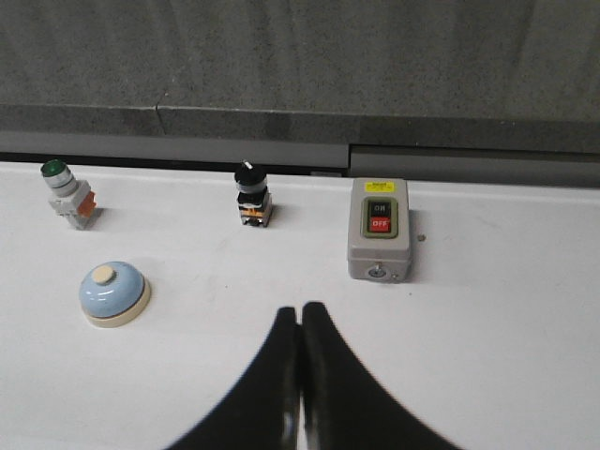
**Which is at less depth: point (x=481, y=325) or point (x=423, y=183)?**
point (x=481, y=325)

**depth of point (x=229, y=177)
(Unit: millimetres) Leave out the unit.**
587

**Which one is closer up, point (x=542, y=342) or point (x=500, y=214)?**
point (x=542, y=342)

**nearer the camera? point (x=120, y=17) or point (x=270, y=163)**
point (x=270, y=163)

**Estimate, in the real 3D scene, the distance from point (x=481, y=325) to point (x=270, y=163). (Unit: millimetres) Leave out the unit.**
310

